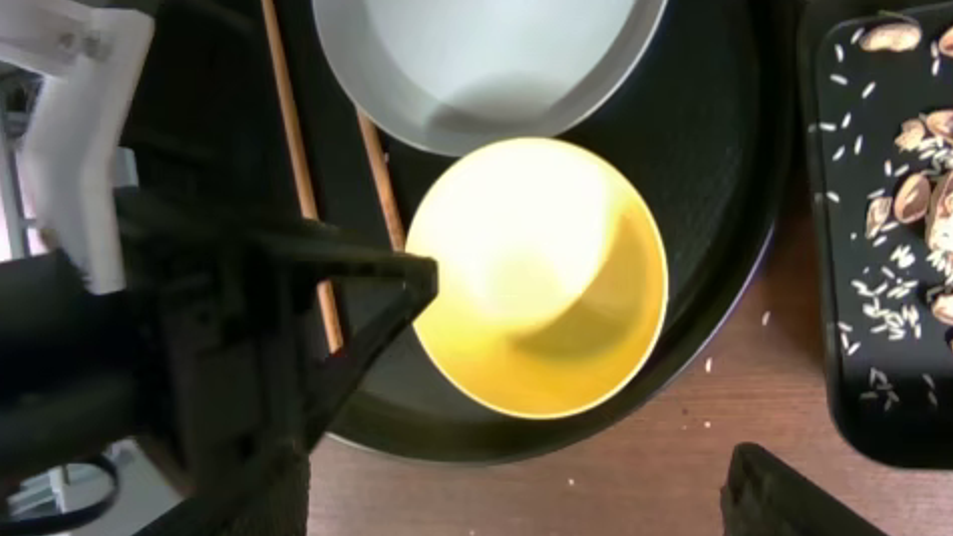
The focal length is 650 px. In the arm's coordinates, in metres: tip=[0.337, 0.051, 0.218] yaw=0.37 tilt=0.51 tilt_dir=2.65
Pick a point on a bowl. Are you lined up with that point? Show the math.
Bowl: pixel (538, 330)
Where the gripper would land: (666, 303)
Gap right in the image ≈ -0.067 m
Gap up in the image ≈ -0.022 m
Image right, in the arm's axes = (cos(yaw), sin(yaw)) = (cos(0.37), sin(0.37)) = (0.932, 0.362)
Image up, in the arm's axes = (-sin(yaw), cos(yaw)) = (-0.362, 0.932)
Move = gap right × image right + gap up × image up = -0.067 × (0.932, 0.362) + (-0.022) × (-0.362, 0.932) = (-0.054, -0.045) m
New position = tip + move = (0.337, 0.051) + (-0.054, -0.045) = (0.283, 0.006) m
Distance to move = √((-0.054)² + (-0.045)²) = 0.070 m
Lined up (within 0.02 m)? 0.070 ≥ 0.02, so no
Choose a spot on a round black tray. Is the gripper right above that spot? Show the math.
Round black tray: pixel (693, 127)
Where the gripper would land: (666, 303)
Gap right in the image ≈ 0.006 m
Gap up in the image ≈ 0.075 m
Image right, in the arm's axes = (cos(yaw), sin(yaw)) = (cos(0.37), sin(0.37)) = (0.932, 0.362)
Image up, in the arm's axes = (-sin(yaw), cos(yaw)) = (-0.362, 0.932)
Move = gap right × image right + gap up × image up = 0.006 × (0.932, 0.362) + 0.075 × (-0.362, 0.932) = (-0.022, 0.072) m
New position = tip + move = (0.337, 0.051) + (-0.022, 0.072) = (0.315, 0.123) m
Distance to move = √((-0.022)² + 0.072²) = 0.075 m
Lined up (within 0.02 m)? 0.075 ≥ 0.02, so no
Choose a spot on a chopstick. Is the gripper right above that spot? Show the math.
Chopstick: pixel (305, 193)
Where the gripper would land: (666, 303)
Gap right in the image ≈ -0.205 m
Gap up in the image ≈ 0.045 m
Image right, in the arm's axes = (cos(yaw), sin(yaw)) = (cos(0.37), sin(0.37)) = (0.932, 0.362)
Image up, in the arm's axes = (-sin(yaw), cos(yaw)) = (-0.362, 0.932)
Move = gap right × image right + gap up × image up = -0.205 × (0.932, 0.362) + 0.045 × (-0.362, 0.932) = (-0.207, -0.032) m
New position = tip + move = (0.337, 0.051) + (-0.207, -0.032) = (0.130, 0.019) m
Distance to move = √((-0.207)² + (-0.032)²) = 0.209 m
Lined up (within 0.02 m)? 0.209 ≥ 0.02, so no
